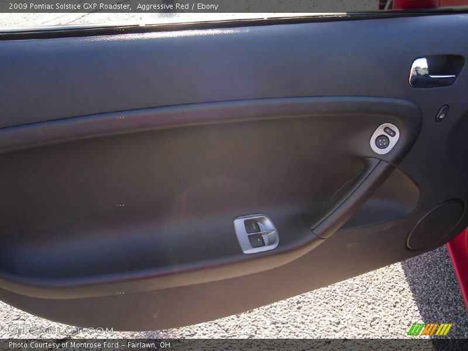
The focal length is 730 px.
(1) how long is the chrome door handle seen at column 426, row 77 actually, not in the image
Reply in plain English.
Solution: The estimated length of the chrome door handle seen at column 426, row 77 is 0.09 metres.
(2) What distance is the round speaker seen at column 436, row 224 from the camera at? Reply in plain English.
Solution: Judging by eye, the round speaker seen at column 436, row 224 is 1.74 metres from the camera.
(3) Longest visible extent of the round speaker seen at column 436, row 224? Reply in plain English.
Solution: In real life, the round speaker seen at column 436, row 224 is about 0.17 metres long.
